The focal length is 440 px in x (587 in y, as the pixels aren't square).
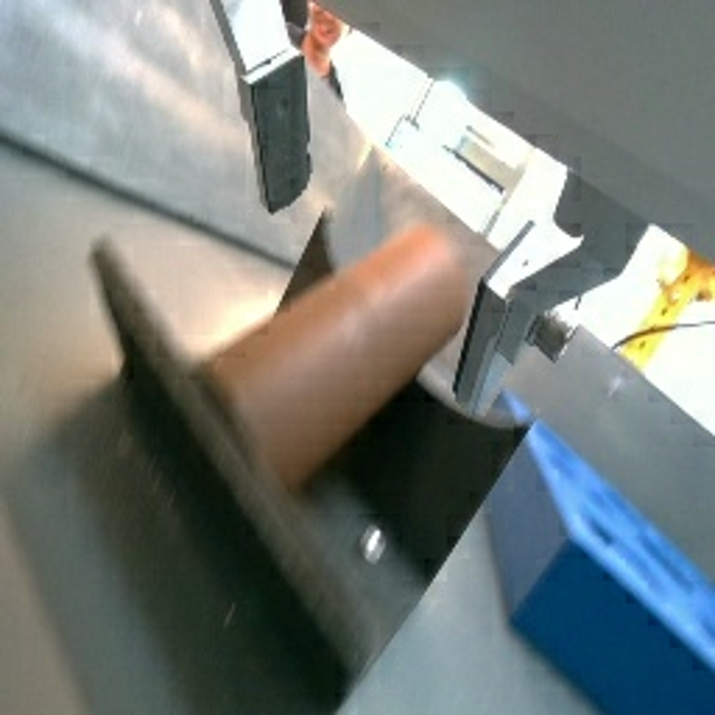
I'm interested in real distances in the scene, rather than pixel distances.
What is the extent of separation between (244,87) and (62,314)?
94mm

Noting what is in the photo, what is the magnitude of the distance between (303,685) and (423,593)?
0.07 meters

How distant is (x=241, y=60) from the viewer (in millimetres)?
147

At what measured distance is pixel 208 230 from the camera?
356mm

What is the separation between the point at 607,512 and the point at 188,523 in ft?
0.96

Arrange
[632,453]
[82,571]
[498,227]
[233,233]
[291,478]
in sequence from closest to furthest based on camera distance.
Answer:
[82,571] → [291,478] → [233,233] → [632,453] → [498,227]

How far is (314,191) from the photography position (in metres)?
0.51

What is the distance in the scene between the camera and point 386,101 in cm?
281.9

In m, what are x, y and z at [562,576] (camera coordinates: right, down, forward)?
(0.103, 0.080, 0.209)

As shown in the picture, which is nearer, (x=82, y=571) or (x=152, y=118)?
(x=82, y=571)

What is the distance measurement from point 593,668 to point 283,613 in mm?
175

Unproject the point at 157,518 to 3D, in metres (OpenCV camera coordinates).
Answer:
(-0.057, 0.036, 0.128)

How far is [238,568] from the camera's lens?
0.438 feet

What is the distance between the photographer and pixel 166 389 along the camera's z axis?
0.12 m

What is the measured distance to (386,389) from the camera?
148 mm

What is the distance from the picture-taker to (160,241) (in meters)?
0.28

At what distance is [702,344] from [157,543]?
201.9 centimetres

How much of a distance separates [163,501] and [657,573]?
28.9 cm

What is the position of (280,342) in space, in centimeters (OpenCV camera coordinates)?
(-2.0, -0.3, 12.8)

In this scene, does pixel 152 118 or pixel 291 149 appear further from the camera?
pixel 152 118

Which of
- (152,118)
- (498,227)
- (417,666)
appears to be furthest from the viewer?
(498,227)

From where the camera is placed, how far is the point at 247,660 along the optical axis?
0.11 m

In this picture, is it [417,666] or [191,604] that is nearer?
[191,604]
